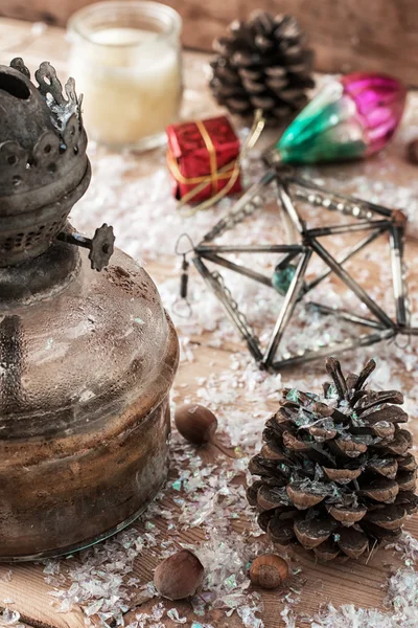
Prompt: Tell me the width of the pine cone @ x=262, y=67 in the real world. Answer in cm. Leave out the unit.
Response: 4.6

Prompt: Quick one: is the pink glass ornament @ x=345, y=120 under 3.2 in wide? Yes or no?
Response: yes

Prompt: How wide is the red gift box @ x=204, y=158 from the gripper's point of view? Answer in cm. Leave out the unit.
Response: 2.9

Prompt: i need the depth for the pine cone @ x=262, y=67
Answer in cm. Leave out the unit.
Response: 63.1

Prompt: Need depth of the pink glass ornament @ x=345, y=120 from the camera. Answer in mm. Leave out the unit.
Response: 614

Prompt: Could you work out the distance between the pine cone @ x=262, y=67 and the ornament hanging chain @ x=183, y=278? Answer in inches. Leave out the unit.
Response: 5.3

